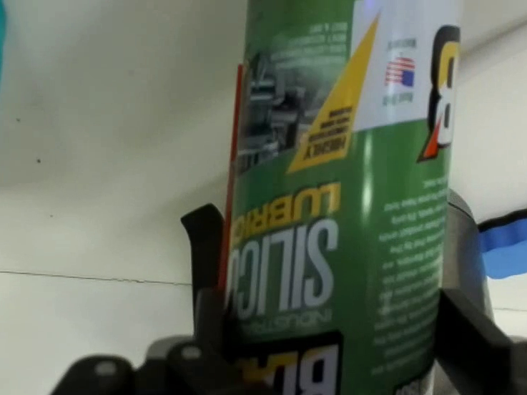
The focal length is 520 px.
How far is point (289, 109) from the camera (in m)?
0.130
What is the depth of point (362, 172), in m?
0.127
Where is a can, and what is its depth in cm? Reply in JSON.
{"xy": [341, 236], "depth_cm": 12.8}
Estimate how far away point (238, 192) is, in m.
0.143
